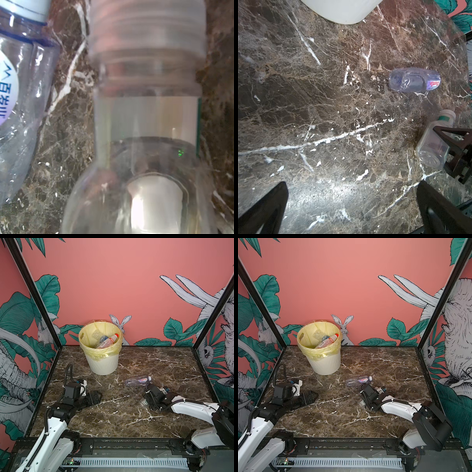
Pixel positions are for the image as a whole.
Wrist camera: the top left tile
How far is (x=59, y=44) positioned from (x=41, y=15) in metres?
0.026

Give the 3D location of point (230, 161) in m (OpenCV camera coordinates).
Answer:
(0.060, 0.022, 0.090)

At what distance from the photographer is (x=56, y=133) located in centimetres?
17.7

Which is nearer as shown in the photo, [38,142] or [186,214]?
[186,214]

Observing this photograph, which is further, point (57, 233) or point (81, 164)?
point (57, 233)

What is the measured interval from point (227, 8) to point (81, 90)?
0.107m

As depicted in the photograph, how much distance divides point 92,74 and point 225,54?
89 mm

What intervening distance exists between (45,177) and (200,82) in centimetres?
17.1

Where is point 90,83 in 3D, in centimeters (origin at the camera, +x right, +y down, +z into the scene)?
(-1.8, -2.3, 14.4)

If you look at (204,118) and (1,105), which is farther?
(1,105)

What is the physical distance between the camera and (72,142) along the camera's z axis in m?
0.165

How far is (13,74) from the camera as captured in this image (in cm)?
12.8

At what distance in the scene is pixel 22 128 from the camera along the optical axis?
0.152 metres

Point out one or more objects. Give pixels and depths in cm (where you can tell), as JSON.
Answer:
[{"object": "Ganten label", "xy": [1, 98], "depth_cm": 13.2}, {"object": "pale cap", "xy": [148, 18]}]

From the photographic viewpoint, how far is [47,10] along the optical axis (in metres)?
0.134

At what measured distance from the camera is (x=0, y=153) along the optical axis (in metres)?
0.157

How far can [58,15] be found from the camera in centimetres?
15.5

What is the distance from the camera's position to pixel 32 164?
20.7 centimetres
